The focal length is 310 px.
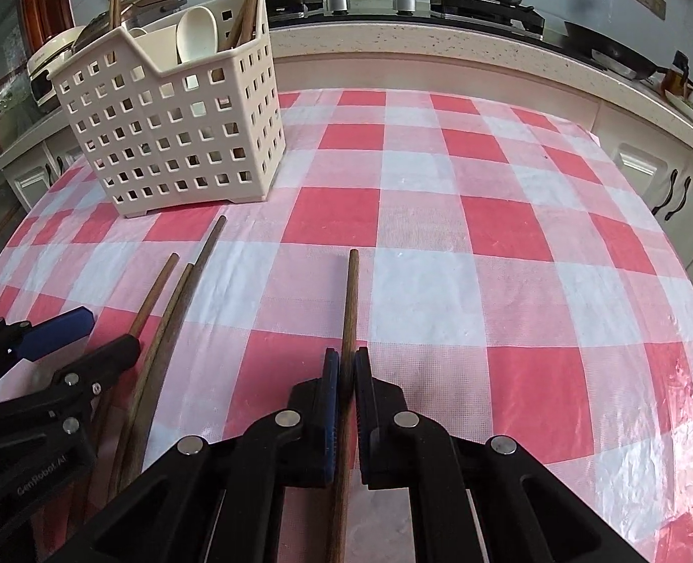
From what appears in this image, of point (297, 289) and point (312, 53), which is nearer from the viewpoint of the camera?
point (297, 289)

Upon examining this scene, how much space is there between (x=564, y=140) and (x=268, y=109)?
12.95 inches

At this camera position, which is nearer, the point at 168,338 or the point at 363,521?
the point at 363,521

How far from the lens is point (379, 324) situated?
0.145 metres

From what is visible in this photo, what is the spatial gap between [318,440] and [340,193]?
6.70 inches

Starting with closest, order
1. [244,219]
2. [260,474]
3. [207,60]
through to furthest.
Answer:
1. [260,474]
2. [207,60]
3. [244,219]

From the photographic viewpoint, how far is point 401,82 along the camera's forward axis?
1.141 feet

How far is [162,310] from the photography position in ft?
0.510

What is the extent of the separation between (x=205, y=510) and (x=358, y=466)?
0.224ft

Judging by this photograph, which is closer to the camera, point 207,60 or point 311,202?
point 207,60

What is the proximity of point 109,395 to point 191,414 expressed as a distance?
0.189ft

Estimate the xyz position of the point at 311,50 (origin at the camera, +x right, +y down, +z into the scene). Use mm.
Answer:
(-44, -292, 311)

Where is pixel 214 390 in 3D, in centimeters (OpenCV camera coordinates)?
(-6.0, 5.0, 12.7)

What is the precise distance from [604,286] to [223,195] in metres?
0.265

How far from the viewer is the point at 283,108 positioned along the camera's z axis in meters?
0.329

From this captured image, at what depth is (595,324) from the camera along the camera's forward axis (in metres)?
0.133

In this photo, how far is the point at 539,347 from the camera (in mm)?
130

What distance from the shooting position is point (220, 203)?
0.212 m

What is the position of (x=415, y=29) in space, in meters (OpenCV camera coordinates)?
(0.083, -0.302, 0.275)

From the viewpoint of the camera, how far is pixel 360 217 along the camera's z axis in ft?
0.629

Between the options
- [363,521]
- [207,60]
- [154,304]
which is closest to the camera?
[363,521]

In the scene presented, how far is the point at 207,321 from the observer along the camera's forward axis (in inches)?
5.91

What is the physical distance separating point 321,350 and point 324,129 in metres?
0.227
